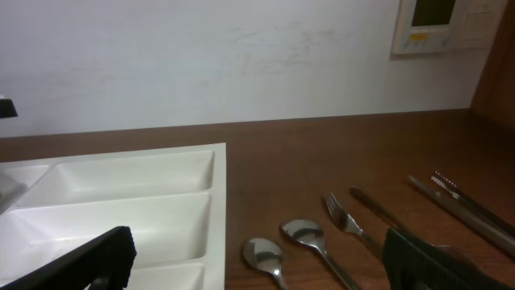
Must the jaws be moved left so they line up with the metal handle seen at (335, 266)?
no
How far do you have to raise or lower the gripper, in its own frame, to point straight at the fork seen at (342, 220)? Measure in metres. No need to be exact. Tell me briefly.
The gripper should go 0.15 m down.
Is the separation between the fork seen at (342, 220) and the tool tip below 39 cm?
yes
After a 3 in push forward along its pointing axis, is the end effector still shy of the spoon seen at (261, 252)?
yes
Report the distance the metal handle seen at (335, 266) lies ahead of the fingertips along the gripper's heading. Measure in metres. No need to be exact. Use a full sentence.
Only counting the approach direction, the metal handle seen at (335, 266) is forward of the fingertip plane by 0.12 m.
